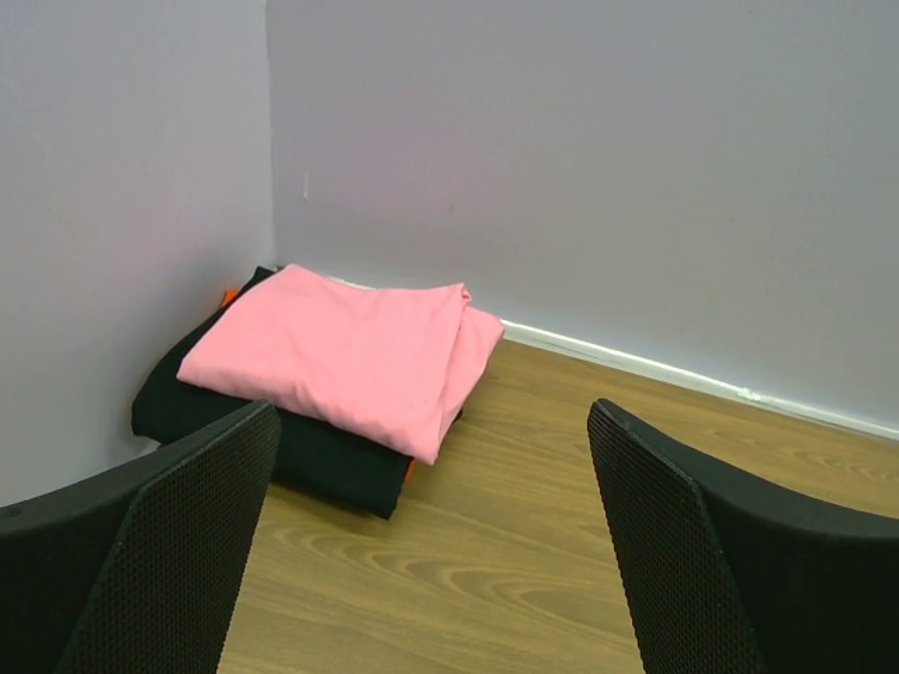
TCP to the cloth at <382, 364> along tool axis (centimeters) ... 21
the cloth at <382, 364> L/R ... left
